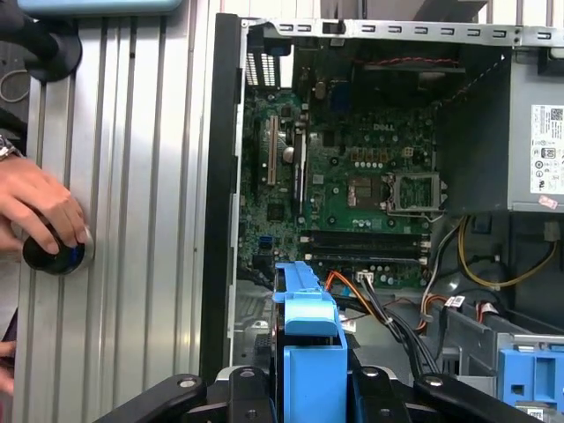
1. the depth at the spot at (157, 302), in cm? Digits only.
45.9
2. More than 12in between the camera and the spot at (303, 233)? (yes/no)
Yes.
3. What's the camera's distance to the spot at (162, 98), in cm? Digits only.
46.7
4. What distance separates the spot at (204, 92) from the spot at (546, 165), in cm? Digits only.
39.1
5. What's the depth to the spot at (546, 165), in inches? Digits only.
11.8
